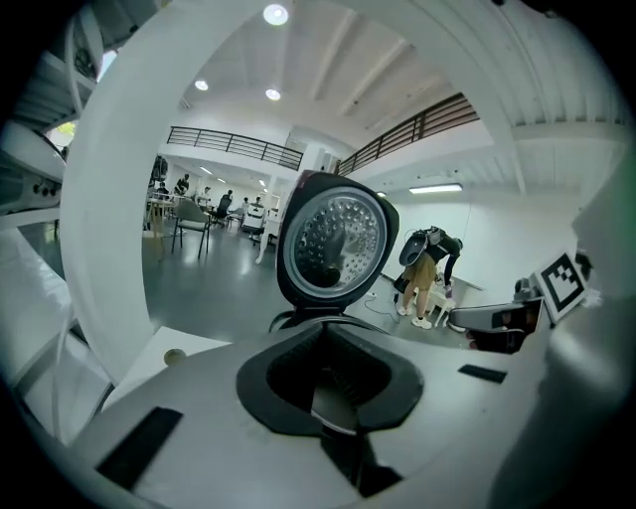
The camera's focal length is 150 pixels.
<question>Need the farther of point (237, 167) and point (196, 239) from the camera. Format: JSON</question>
<answer>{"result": "point (237, 167)"}</answer>
<question>From the camera, how far is point (375, 275)? (Unit: m) Format: JSON</question>
<answer>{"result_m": 0.35}</answer>
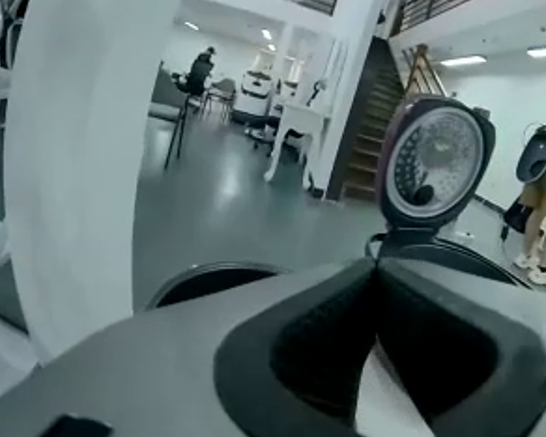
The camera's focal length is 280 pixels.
<question>Need the farther of point (126, 47) and point (249, 90) from the camera. Format: JSON</question>
<answer>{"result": "point (249, 90)"}</answer>
<question>From the camera, how far is point (498, 4)? (Unit: m) Format: JSON</question>
<answer>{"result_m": 1.77}</answer>
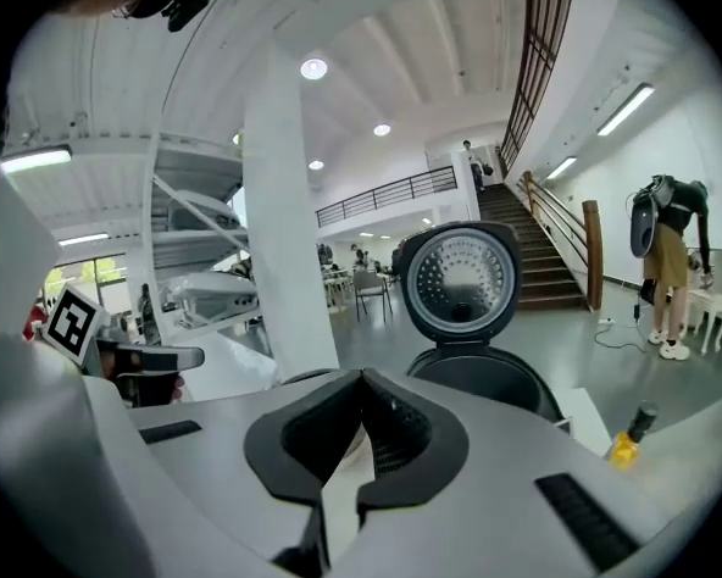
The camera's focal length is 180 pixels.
<question>Need the farther of point (338, 133) and point (217, 360) from the camera. Format: JSON</question>
<answer>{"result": "point (338, 133)"}</answer>
<question>From the camera, how far is point (212, 177)? (Unit: m) Format: JSON</question>
<answer>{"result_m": 0.80}</answer>
